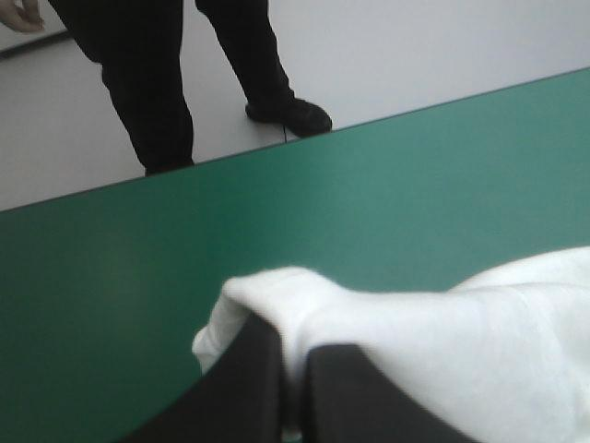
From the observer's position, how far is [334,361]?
8.1cm

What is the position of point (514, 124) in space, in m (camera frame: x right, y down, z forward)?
(0.215, -0.072, 0.442)

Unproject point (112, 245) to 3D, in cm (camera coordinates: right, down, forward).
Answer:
(-17.5, 4.6, 45.1)

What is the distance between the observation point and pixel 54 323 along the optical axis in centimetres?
42.0

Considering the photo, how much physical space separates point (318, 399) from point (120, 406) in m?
0.363

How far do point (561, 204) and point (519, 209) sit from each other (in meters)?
0.034

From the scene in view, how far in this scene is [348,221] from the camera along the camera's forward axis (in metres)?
0.421

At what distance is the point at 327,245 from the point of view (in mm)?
413

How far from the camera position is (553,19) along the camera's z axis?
112.3 cm

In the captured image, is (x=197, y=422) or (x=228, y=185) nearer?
(x=197, y=422)

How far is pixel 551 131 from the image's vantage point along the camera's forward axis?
0.432 metres

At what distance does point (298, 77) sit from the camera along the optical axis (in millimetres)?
1188

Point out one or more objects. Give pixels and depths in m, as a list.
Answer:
- T-shirt (276, 304): 0.103 m

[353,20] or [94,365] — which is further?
[353,20]

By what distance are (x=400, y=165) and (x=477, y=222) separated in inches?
3.46

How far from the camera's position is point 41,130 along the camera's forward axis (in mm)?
1299

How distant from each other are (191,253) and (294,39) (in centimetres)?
96.2

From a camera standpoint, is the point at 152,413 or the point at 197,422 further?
the point at 152,413
